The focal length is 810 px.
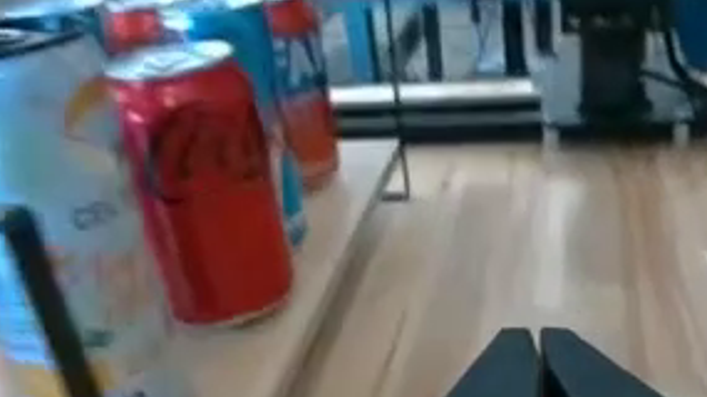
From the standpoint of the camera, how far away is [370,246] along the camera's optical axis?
546 millimetres

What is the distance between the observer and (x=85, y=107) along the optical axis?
0.270 meters

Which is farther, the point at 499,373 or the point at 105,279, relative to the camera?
the point at 105,279

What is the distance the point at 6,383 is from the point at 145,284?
0.115 metres

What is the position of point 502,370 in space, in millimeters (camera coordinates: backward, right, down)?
(-88, 17, 19)

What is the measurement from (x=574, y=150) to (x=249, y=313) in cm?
36.7

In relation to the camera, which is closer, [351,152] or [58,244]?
[58,244]

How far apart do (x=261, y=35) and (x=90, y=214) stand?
0.169 meters

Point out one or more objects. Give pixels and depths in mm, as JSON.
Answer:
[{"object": "cans", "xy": [202, 182], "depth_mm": 351}]

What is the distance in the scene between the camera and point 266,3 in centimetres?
43.7

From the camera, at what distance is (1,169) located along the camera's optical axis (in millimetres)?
259

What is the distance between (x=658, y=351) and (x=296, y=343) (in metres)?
0.182

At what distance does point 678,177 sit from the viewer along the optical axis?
57.7 cm

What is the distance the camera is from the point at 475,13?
1.705m

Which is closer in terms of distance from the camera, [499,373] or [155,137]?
[499,373]

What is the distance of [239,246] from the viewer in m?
0.369

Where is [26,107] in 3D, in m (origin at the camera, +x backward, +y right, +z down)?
(-0.256, -0.096, -0.027)

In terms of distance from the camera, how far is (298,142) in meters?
0.490
